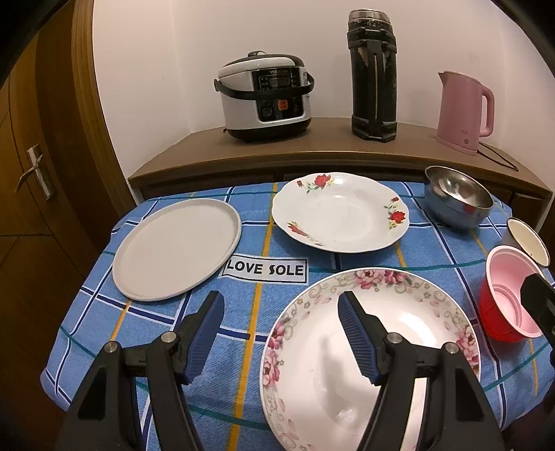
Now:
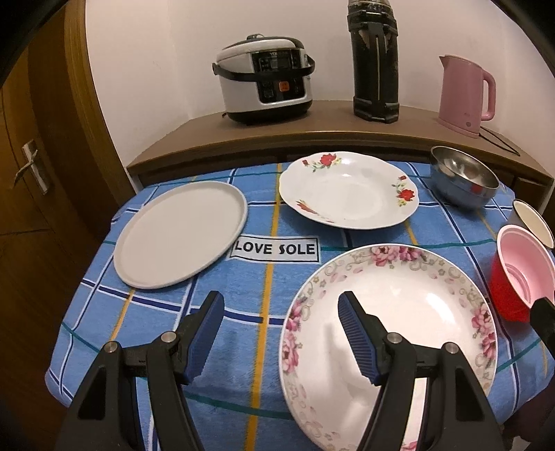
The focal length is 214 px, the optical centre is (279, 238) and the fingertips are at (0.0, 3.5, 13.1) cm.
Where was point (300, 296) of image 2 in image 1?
[283, 316]
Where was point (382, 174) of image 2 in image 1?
[375, 195]
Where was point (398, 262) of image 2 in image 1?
[383, 285]
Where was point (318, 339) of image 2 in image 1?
[299, 358]
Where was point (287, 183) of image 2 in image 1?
[280, 205]
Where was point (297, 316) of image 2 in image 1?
[280, 335]
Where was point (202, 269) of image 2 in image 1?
[195, 285]
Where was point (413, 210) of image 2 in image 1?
[403, 232]
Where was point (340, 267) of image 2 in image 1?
[324, 289]
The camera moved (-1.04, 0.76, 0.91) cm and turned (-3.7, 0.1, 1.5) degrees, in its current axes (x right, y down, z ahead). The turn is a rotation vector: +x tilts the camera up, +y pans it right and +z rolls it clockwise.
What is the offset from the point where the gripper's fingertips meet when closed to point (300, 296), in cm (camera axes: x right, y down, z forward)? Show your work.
Same point in image 1: (283, 316)
Lens distortion: small
Without the rotation = (283, 316) rotated by (3.7, -0.1, -1.5) degrees = (284, 301)
Parallax in x = 284 − 300 = -16 px
Pixels from centre = 284 − 279 = 5 px
Depth = (focal length × move right − pixels from centre × move ahead) / parallax = (214 × (-1.04) − 5 × 0.91) / (-16) = (-222.56 − 4.55) / (-16) = -227.11 / (-16) = 14.2 cm
Right of the camera = (x − centre x) × depth / focal length = (300 − 279) × 14.2 / 214 = 1.4 cm
Down from the camera = (y − centre y) × depth / focal length = (296 − 238) × 14.2 / 214 = 3.8 cm
From the fingertips = (right, down, depth) − fingertips = (1.4, 3.8, 14.2) − (0.0, 3.5, 13.1) = (1.4, 0.3, 1.1) cm
Would the fingertips close on that exact spot? maybe
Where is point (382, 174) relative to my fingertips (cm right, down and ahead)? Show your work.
Same point in image 1: (375, 195)
Lens distortion: too large to triangulate
Estimated depth ≈ 27.2 cm
Right of the camera ≈ 14.8 cm
Down from the camera ≈ -9.3 cm
From the fingertips = (right, down, depth) − fingertips = (14.8, -9.3, 27.2) − (0.0, 3.5, 13.1) = (14.8, -12.8, 14.1) cm
Would the fingertips close on that exact spot? no
